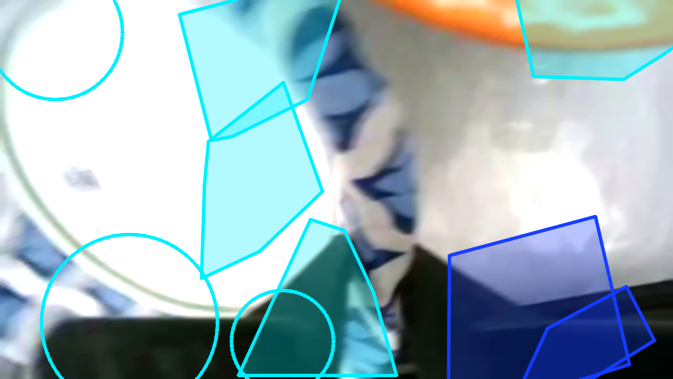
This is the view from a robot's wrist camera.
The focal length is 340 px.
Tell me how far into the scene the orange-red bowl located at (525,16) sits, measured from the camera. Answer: Approx. 6.3 centimeters.
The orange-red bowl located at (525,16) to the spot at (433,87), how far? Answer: Approx. 6.1 centimeters.
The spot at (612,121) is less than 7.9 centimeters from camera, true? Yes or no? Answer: No.
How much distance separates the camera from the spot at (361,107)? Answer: Approx. 9.1 centimeters.
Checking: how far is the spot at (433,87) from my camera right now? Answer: Approx. 12.5 centimeters.
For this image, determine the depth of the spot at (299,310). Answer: Approx. 6.0 centimeters.
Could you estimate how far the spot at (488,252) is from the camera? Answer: Approx. 16.0 centimeters.
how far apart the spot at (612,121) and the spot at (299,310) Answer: Approx. 13.1 centimeters.
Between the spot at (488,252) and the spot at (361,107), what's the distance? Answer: Approx. 10.7 centimeters.
